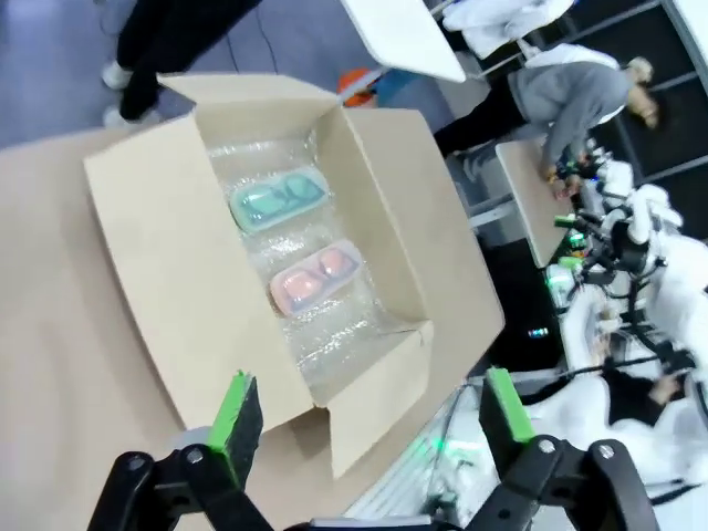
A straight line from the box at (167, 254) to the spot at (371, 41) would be 32.4 inches long.
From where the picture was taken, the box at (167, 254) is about 14.4 inches away.
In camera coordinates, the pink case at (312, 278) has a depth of 21.9 inches.
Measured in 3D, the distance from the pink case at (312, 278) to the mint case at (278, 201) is 4.6 inches.
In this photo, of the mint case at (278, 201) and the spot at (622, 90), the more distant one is the spot at (622, 90).
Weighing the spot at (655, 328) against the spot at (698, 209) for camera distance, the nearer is the spot at (655, 328).
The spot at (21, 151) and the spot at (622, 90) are 88.7 inches apart.
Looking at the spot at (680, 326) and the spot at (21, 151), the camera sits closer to the spot at (21, 151).
